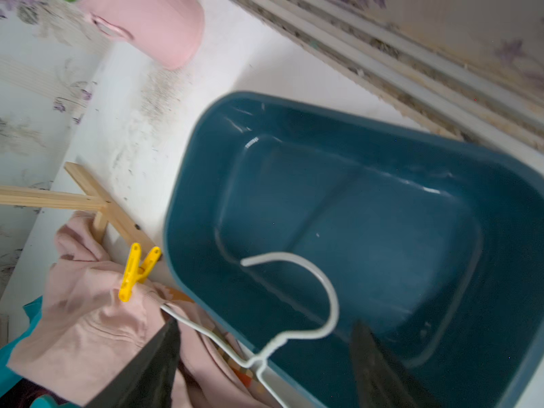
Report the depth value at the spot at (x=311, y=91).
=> It's roughly 9 in from the lens.
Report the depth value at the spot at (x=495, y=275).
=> It's roughly 6 in from the lens.
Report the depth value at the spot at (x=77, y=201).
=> It's roughly 12 in from the lens.
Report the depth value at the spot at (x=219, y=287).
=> It's roughly 8 in from the lens.
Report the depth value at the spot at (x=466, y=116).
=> It's roughly 7 in from the lens.
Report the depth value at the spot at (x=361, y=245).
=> It's roughly 8 in from the lens.
